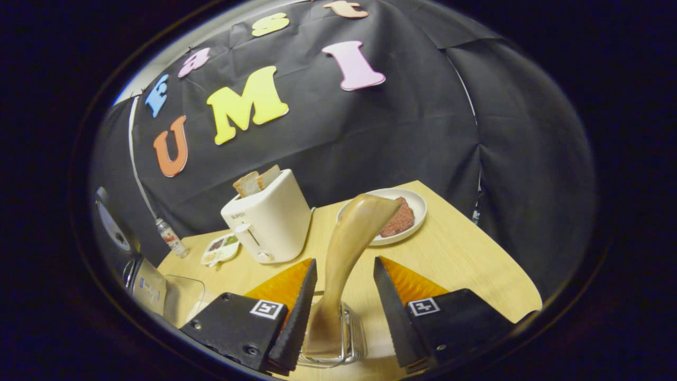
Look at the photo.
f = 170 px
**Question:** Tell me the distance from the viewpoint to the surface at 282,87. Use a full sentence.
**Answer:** The image puts the surface at 282,87 at a depth of 50.5cm.

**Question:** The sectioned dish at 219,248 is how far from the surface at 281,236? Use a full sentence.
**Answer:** The surface at 281,236 and the sectioned dish at 219,248 sit about 30.5cm from each other.

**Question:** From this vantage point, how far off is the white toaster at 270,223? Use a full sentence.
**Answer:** The camera sees the white toaster at 270,223 at a depth of 28.6cm.

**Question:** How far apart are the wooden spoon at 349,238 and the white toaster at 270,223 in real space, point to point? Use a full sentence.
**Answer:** The 3D distance between the wooden spoon at 349,238 and the white toaster at 270,223 comes to 23.2cm.

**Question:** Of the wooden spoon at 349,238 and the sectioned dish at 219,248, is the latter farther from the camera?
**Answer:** Yes

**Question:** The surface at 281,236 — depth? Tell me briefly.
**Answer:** From the lens, the surface at 281,236 is about 30.2cm away.

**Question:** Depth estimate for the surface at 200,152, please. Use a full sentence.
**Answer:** From where the picture was taken, the surface at 200,152 is about 54.8cm away.

